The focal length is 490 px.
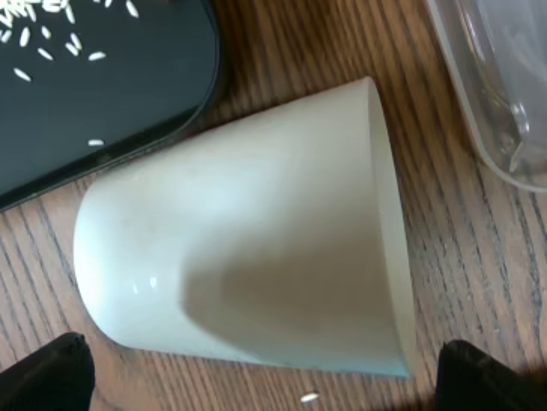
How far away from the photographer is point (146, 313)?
4.80 inches

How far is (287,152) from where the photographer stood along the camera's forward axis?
105 mm

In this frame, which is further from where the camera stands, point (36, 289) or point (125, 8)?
point (36, 289)

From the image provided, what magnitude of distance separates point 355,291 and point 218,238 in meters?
0.032

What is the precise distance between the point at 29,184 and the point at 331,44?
0.125 m

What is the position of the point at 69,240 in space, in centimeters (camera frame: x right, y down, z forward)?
(-8.0, 1.4, 19.1)

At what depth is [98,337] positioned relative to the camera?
19.6 cm

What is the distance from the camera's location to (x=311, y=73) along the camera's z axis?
164mm

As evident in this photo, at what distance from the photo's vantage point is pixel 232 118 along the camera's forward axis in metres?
0.171

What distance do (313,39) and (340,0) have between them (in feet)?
0.050

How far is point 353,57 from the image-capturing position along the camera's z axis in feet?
0.530

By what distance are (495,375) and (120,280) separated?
0.086m

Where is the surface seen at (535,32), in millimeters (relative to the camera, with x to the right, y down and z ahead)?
(82, -54, 151)

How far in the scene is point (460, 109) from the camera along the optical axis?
0.159 meters

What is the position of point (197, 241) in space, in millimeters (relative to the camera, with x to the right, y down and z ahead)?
(-17, 8, 111)

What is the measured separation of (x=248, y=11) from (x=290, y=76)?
0.026 meters

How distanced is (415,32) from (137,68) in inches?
3.77

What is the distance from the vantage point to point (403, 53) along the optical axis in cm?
15.9

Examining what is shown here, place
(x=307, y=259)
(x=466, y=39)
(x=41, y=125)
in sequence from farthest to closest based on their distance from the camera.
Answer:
(x=41, y=125) → (x=466, y=39) → (x=307, y=259)

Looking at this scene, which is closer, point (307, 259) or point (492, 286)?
point (307, 259)

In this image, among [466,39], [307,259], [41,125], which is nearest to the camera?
[307,259]

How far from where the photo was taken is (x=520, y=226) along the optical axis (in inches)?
6.41

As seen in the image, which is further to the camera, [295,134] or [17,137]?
[17,137]
